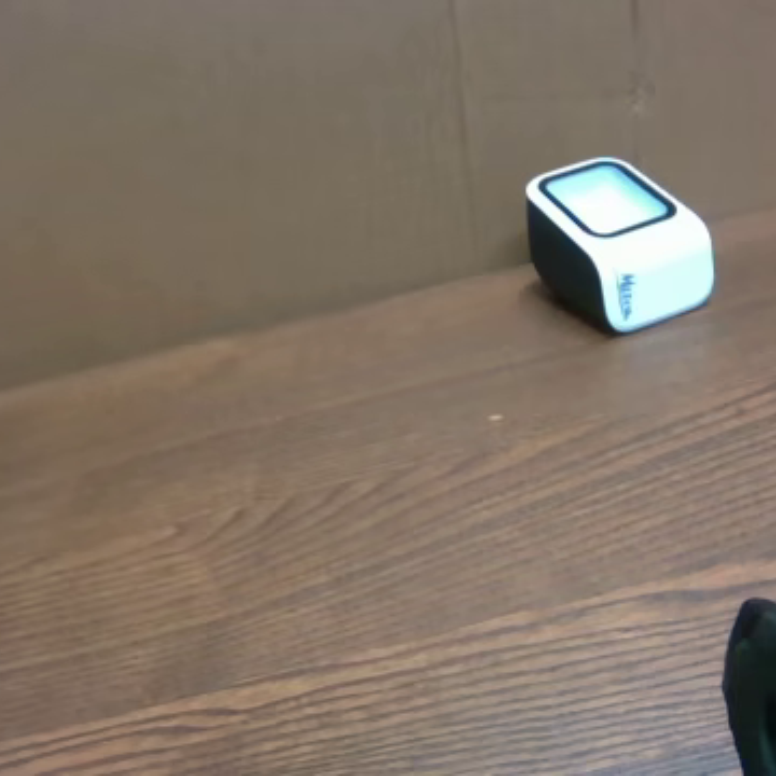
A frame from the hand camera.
**Question:** From where this photo was taken, how far away is the white barcode scanner?
(A) 29.9 centimetres
(B) 46.8 centimetres
(C) 73.2 centimetres
(D) 114.7 centimetres
**Answer:** (B)

**Question:** Measured side to side, is the white barcode scanner larger than 30 centimetres?
(A) Yes
(B) No
**Answer:** (B)

